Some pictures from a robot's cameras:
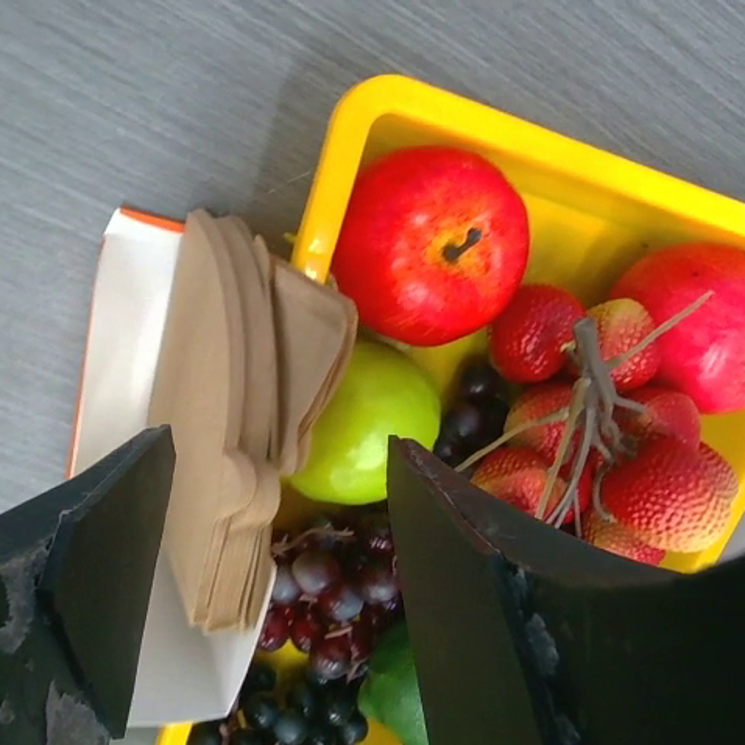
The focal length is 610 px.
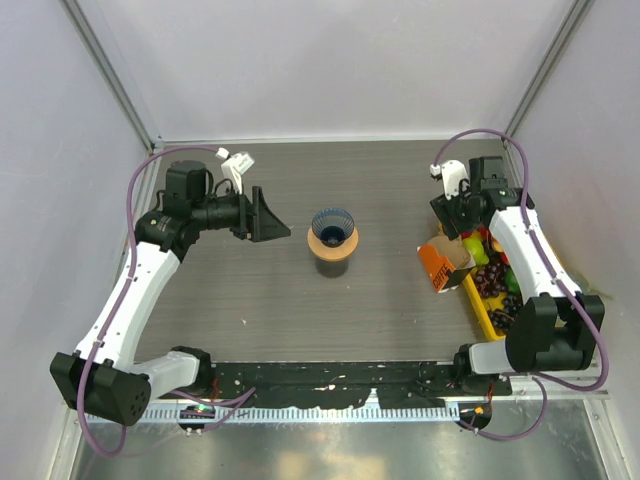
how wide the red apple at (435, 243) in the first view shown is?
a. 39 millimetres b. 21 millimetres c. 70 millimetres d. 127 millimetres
c.
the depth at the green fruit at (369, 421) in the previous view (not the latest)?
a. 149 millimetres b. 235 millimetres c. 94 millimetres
b.
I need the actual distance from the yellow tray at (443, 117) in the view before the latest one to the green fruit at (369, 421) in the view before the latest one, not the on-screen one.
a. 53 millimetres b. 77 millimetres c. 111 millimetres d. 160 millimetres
c.
